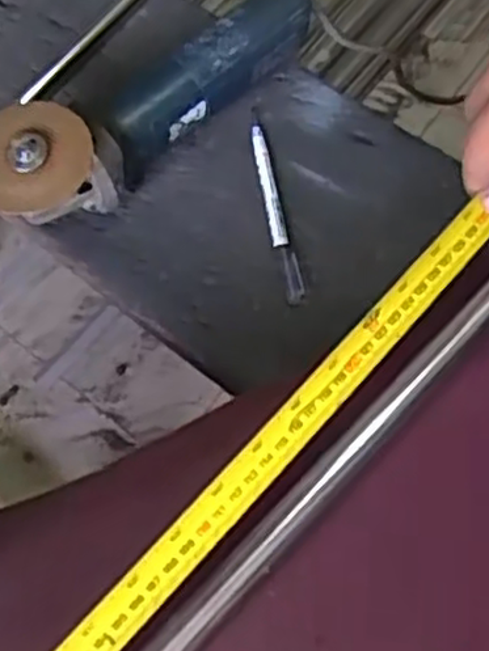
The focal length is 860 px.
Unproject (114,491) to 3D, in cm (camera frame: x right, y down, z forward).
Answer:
(-6.5, 8.1, 43.8)

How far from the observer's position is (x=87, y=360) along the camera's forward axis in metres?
1.046

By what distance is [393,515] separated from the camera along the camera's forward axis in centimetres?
41.2

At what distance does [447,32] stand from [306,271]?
65.4cm

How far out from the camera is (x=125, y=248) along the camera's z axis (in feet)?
2.156

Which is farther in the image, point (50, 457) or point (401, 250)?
point (50, 457)

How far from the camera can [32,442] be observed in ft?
3.335

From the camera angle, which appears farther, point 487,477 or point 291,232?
point 291,232

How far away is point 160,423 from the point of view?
1.018 m

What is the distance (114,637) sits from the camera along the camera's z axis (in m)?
0.373

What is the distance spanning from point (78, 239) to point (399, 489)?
0.345 m

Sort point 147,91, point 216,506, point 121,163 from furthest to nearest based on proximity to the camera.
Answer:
point 147,91, point 121,163, point 216,506

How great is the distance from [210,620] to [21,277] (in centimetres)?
75.9

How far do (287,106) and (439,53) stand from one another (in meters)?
0.551

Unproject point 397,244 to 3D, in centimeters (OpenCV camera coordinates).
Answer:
(11.5, -6.2, 64.9)

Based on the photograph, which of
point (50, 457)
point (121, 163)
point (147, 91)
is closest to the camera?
point (121, 163)

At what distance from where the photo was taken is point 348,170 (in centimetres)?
66.9

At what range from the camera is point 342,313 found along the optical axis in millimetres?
631

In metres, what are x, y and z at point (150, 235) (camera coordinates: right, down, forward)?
(-0.073, -0.070, 0.662)

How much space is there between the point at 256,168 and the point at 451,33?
61.2cm

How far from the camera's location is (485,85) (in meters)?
0.389

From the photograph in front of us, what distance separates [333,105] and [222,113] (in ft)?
0.297

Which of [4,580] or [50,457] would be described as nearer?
[4,580]
